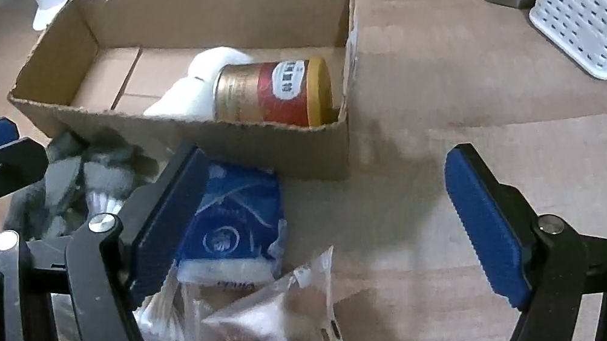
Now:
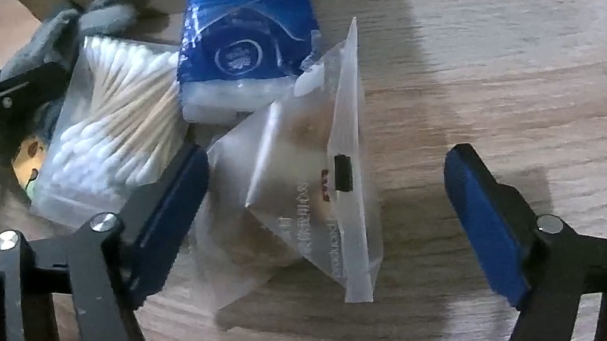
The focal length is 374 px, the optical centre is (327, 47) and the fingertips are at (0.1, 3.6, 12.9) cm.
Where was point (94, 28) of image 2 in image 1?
[101, 188]
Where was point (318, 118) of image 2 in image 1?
[297, 300]
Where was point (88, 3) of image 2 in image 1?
[90, 144]
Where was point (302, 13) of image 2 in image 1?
[273, 203]
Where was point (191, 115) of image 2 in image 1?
[184, 279]
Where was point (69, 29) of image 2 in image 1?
[79, 187]
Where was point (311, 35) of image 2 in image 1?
[279, 224]
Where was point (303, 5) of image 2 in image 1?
[274, 196]
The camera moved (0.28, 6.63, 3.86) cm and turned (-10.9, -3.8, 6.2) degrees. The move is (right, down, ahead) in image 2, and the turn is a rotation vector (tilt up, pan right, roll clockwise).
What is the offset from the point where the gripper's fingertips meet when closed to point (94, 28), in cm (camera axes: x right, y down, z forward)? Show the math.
Same point in image 1: (101, 188)
Lens distortion: too large to triangulate
Depth by eye: about 15.5 cm
Right of the camera: about -11.3 cm
Down from the camera: about -0.9 cm
Offset = (right, down, depth) - fingertips = (-11.3, -0.9, 15.5) - (0.1, 3.6, 12.9) = (-11.4, -4.5, 2.6) cm
Would closing now pinch that exact spot? no
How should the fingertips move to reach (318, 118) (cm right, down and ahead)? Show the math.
Same point in image 1: (297, 300)
Lens distortion: too large to triangulate
Depth by eye: about 11.4 cm
Right of the camera = (x - centre x) * depth / focal length = (318 - 327) * 11.4 / 374 = -0.3 cm
Down from the camera = (y - centre y) * depth / focal length = (118 - 47) * 11.4 / 374 = 2.2 cm
Offset = (right, down, depth) - fingertips = (-0.3, 2.2, 11.4) - (0.1, 3.6, 12.9) = (-0.4, -1.4, -1.5) cm
Would closing now pinch that exact spot? no
